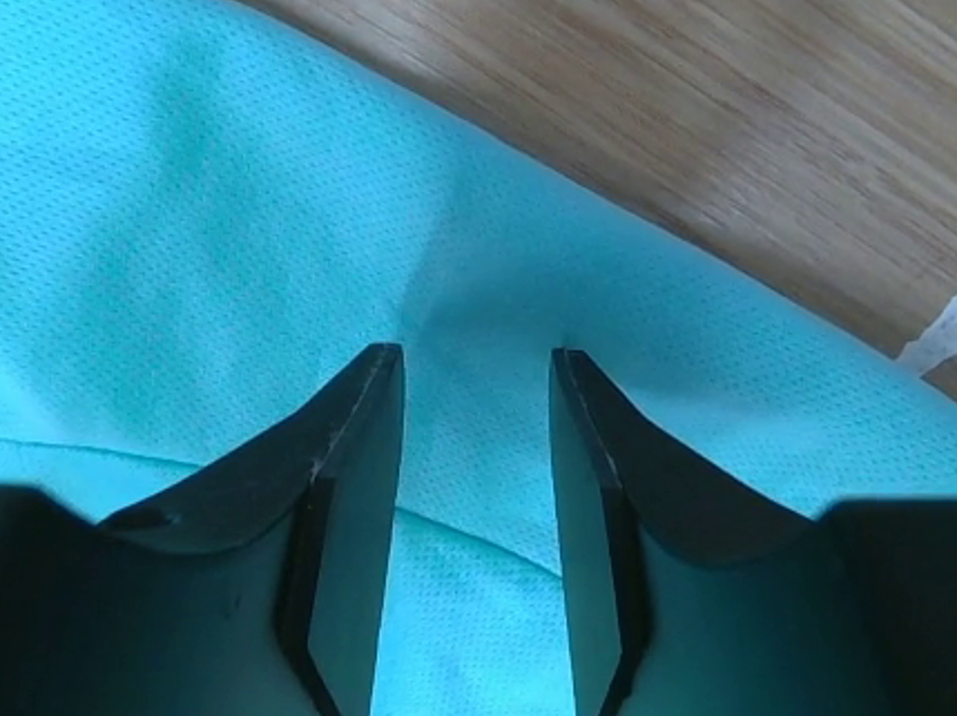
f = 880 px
For the teal t-shirt near (x=105, y=197) to reach the small white tag near (x=951, y=320), which vertical direction in the image does it need to move?
down
Does forward motion of 40 mm put the gripper's fingertips on the far side of the point level with the teal t-shirt near (x=105, y=197)? True or false?
true
Moving the small white tag near (x=951, y=320) toward the teal t-shirt near (x=105, y=197): is that a move to the left or to the right in this view?
left
